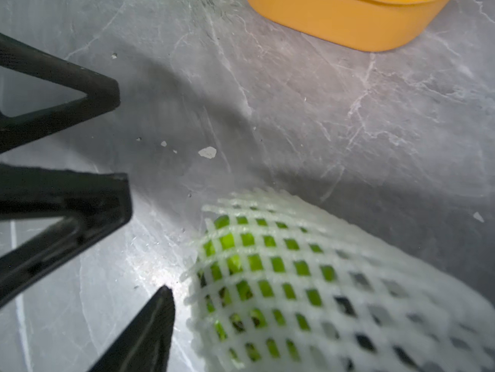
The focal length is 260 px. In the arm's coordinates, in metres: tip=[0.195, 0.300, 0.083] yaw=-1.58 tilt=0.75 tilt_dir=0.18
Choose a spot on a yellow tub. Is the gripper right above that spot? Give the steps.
Yellow tub: pixel (365, 3)
Where the gripper would land: (266, 270)
Offset right in the image ~ 0.060 m
Offset up in the image ~ 0.134 m
Image right, in the arm's axes = (cos(yaw), sin(yaw)) = (cos(-1.58), sin(-1.58)) = (-0.009, -1.000)
Image up, in the arm's axes = (-sin(yaw), cos(yaw)) = (1.000, -0.009)
Move = offset right * image right + offset up * image up = 0.060 * (-0.009, -1.000) + 0.134 * (1.000, -0.009) = (0.133, -0.061) m
Goal = tip + move = (0.195, 0.300) + (0.133, -0.061) = (0.328, 0.239) m
Length of the move = sqrt(0.133**2 + (-0.061)**2) = 0.146 m
Lined up (within 0.02 m)? 0.146 >= 0.02, so no
